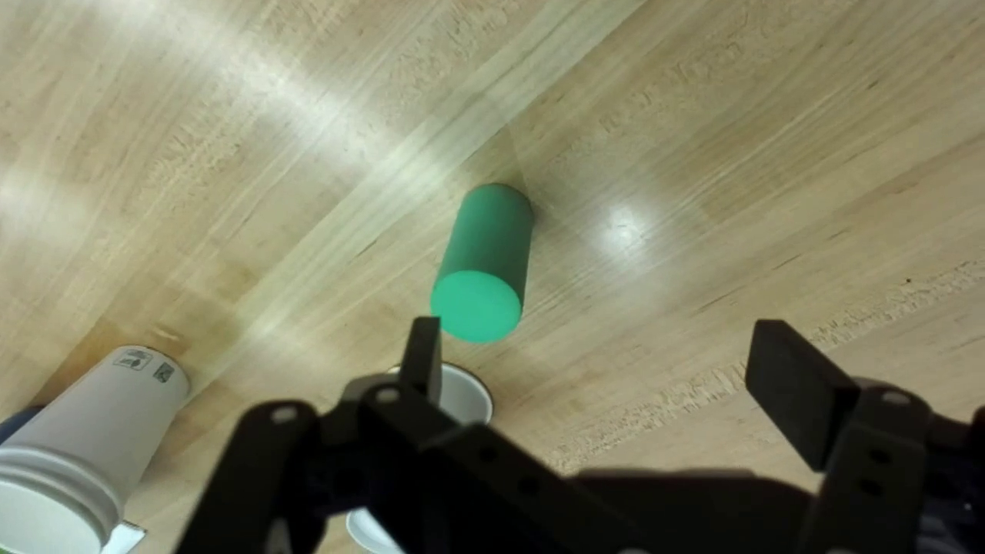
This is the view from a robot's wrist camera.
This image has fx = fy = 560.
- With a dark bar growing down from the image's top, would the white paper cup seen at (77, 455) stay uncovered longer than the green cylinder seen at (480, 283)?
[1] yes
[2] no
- [1]
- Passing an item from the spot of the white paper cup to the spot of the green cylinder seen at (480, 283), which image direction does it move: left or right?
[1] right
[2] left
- [1]
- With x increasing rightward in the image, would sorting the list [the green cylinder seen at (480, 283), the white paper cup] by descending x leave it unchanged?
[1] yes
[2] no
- [1]
